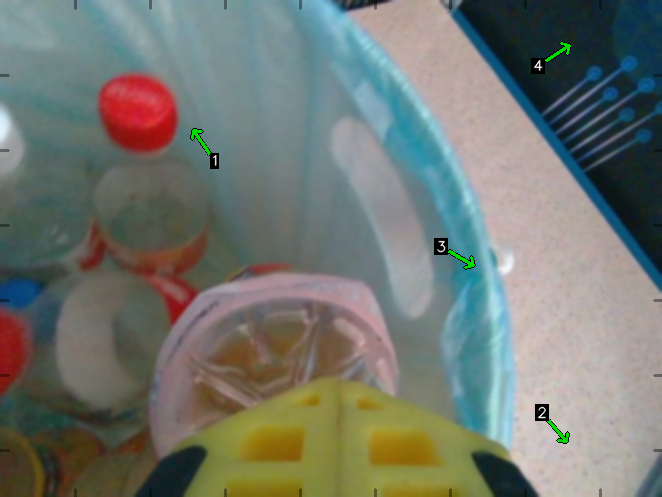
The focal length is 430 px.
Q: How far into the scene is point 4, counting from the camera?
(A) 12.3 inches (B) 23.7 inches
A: (B)
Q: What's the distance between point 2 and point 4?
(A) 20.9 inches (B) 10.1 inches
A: (A)
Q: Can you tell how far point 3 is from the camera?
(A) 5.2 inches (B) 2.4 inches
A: (A)
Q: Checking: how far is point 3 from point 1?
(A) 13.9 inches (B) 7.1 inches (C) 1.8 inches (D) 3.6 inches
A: (B)
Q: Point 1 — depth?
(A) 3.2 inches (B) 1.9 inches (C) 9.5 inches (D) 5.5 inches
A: (C)
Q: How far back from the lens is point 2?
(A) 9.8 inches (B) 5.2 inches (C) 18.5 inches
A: (C)
